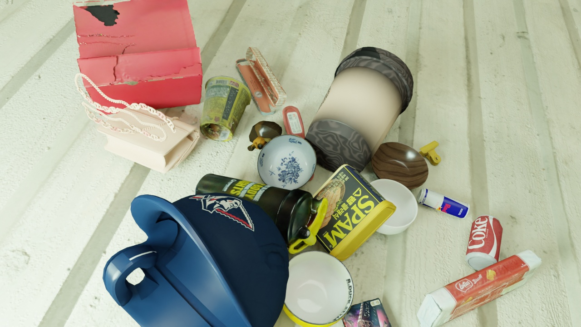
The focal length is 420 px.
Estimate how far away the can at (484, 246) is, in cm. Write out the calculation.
Edges: (487, 215), (480, 270)
True size across the line of sight ≈ 10.1 cm
Apparent size = √((487 - 480)² + (270 - 215)²) = 55 px
Depth = focal length × true size / apparent size = 420 × 10.1 / 55 = 77.1 cm
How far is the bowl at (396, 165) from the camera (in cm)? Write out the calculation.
Edges: (372, 156), (428, 176)
True size across the line of sight ≈ 12.0 cm
Apparent size = √((428 - 372)² + (176 - 156)²) = 59 px
Depth = focal length × true size / apparent size = 420 × 12.0 / 59 = 85.4 cm
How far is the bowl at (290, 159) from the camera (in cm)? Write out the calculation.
Edges: (257, 162), (316, 162)
True size across the line of sight ≈ 11.5 cm
Apparent size = 316 - 257 = 59 px
Depth = focal length × true size / apparent size = 420 × 11.5 / 59 = 81.9 cm
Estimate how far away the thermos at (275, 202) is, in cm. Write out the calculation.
Edges: (198, 181), (318, 230)
True size across the line of sight ≈ 21.6 cm
Apparent size = √((318 - 198)² + (230 - 181)²) = 130 px
Depth = focal length × true size / apparent size = 420 × 21.6 / 130 = 69.8 cm
